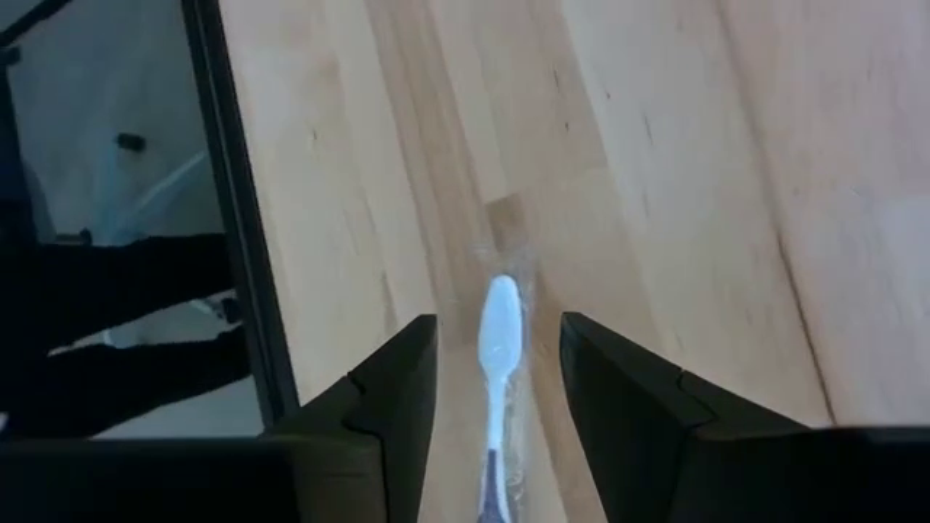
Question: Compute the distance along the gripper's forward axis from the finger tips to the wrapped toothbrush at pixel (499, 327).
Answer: Around 4.1 centimeters.

